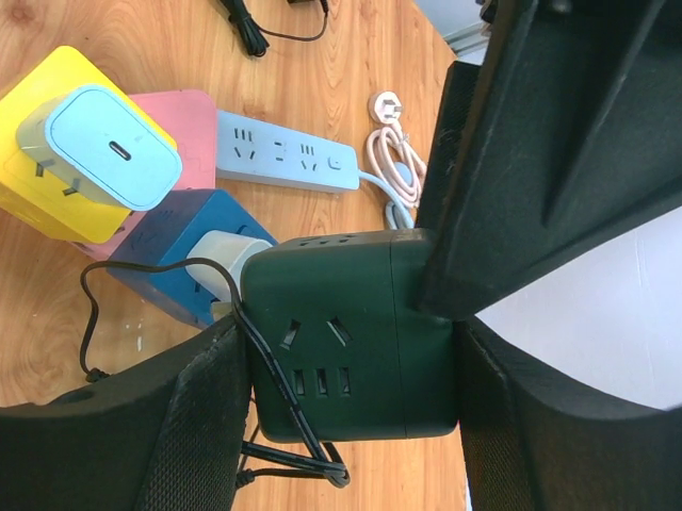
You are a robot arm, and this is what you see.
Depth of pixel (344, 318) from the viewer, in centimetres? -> 12 cm.
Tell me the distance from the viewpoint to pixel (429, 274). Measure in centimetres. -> 11 cm.
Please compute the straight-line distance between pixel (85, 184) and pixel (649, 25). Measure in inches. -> 7 in.
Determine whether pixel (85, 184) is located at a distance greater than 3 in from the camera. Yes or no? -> Yes.
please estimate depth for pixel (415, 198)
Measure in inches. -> 21 in.
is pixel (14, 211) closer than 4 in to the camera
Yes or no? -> No.
